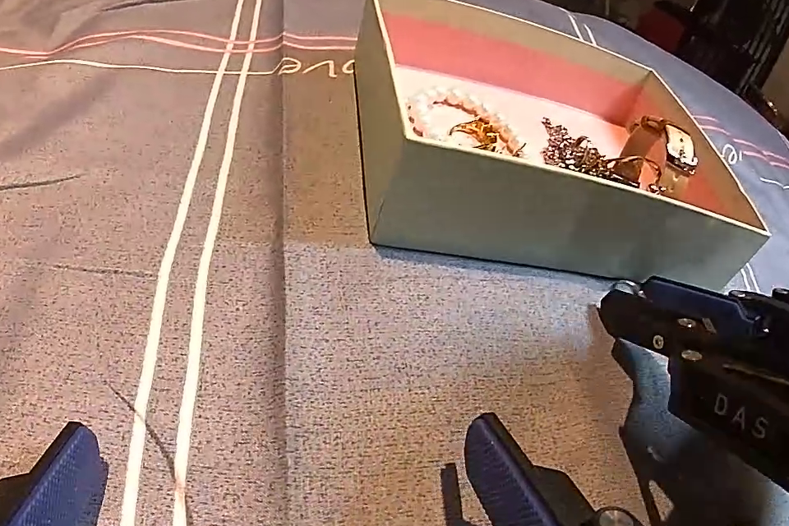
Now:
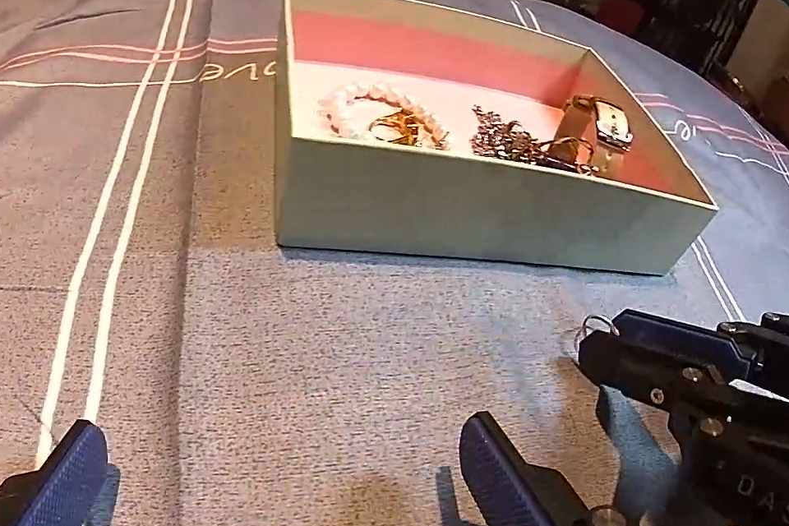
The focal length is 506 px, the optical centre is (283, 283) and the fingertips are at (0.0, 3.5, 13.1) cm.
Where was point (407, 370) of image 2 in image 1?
[500, 373]
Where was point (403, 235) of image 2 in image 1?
[487, 241]
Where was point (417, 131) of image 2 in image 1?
[494, 140]
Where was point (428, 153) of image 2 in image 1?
[512, 161]
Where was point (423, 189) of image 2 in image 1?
[506, 197]
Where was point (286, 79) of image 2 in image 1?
[389, 80]
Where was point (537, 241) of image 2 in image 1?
[606, 254]
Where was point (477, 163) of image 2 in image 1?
[556, 174]
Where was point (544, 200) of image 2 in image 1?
[612, 215]
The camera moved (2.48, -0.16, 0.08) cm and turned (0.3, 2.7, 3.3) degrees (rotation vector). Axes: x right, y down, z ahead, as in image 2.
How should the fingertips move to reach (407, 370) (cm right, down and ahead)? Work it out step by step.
Match in image 1: (500, 373)
Lens distortion: too large to triangulate
Estimated depth ≈ 15.3 cm
Right of the camera ≈ 3.9 cm
Down from the camera ≈ 2.7 cm
From the fingertips = (right, down, depth) - fingertips = (3.9, 2.7, 15.3) - (0.0, 3.5, 13.1) = (3.9, -0.8, 2.2) cm
Would the fingertips close on that exact spot? no
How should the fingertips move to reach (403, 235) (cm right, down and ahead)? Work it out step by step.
Match in image 1: (487, 241)
Lens distortion: too large to triangulate
Estimated depth ≈ 17.9 cm
Right of the camera = (x - centre x) · depth / focal length = (403 - 283) · 17.9 / 506 = 4.2 cm
Down from the camera = (y - centre y) · depth / focal length = (235 - 283) · 17.9 / 506 = -1.7 cm
From the fingertips = (right, down, depth) - fingertips = (4.2, -1.7, 17.9) - (0.0, 3.5, 13.1) = (4.2, -5.2, 4.8) cm
Would the fingertips close on that exact spot? no
